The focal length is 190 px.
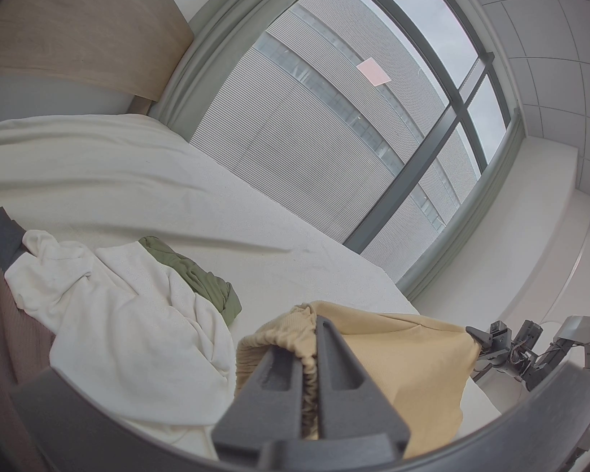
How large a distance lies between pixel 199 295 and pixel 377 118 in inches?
55.71

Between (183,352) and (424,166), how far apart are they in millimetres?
1615

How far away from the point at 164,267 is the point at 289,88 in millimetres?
1134

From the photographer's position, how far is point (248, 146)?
100.4 cm

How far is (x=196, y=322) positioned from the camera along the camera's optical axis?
17.7 cm

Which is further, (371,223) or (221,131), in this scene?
(371,223)

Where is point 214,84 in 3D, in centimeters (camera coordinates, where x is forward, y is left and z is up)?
(69.6, 40.2, 72.4)

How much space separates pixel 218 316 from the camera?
0.20m

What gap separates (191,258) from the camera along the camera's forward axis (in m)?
0.29

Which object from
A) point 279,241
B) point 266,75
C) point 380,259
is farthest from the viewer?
point 380,259

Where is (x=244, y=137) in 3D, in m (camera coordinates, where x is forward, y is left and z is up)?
(0.974, 0.300, 0.562)

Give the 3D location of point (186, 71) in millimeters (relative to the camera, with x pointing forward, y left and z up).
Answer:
(617, 538, 769)

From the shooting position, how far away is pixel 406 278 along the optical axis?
1.59 metres

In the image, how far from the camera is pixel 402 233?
4.807ft

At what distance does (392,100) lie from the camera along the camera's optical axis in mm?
1024

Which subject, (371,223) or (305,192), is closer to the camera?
(305,192)

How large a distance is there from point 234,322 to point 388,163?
1449 millimetres

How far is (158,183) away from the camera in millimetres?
374

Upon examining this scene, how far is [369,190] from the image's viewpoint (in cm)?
133.4

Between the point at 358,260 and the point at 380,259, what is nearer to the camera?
the point at 358,260

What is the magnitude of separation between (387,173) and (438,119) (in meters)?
0.73

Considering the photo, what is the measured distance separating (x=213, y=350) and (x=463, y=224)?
2.10m

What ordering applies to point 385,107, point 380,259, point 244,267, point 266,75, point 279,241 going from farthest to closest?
point 380,259 → point 385,107 → point 266,75 → point 279,241 → point 244,267
